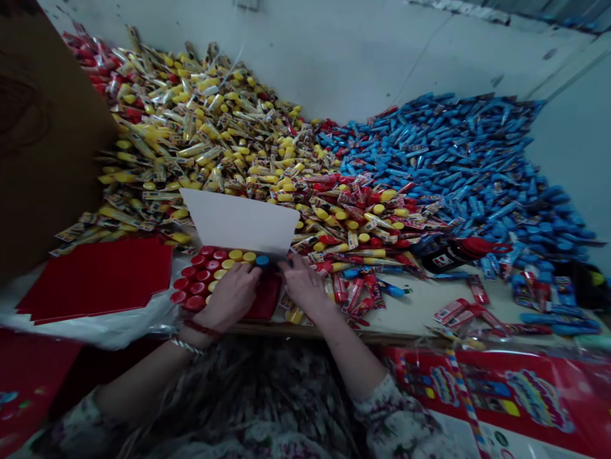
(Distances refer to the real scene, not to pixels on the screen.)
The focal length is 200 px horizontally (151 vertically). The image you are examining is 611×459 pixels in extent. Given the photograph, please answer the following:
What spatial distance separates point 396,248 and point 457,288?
0.764ft

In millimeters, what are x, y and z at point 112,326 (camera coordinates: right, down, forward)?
(-352, 235, 359)

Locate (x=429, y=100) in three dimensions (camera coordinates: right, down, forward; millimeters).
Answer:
(545, -753, 882)

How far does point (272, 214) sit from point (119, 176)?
0.504m

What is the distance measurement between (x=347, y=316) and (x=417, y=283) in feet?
0.826

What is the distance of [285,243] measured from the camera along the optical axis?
36.6 centimetres

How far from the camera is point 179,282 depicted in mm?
358

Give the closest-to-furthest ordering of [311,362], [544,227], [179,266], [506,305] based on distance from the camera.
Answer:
[311,362]
[179,266]
[506,305]
[544,227]

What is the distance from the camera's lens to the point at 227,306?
0.899 ft

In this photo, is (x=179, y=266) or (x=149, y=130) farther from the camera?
(x=149, y=130)

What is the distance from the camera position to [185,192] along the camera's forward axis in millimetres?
280

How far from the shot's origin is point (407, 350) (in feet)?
1.212

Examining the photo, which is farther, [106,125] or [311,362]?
[106,125]

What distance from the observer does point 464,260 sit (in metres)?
0.491

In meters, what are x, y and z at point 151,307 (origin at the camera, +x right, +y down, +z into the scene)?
(-0.298, 0.201, 0.383)

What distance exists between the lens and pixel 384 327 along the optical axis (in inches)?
18.13

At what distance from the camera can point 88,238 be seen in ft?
1.522

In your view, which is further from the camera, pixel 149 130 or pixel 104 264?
pixel 149 130

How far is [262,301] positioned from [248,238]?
19.8cm

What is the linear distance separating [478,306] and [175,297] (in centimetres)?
68.8

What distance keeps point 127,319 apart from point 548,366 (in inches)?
23.64

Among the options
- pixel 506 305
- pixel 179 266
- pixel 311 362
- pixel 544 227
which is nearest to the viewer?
pixel 311 362

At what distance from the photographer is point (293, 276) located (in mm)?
334
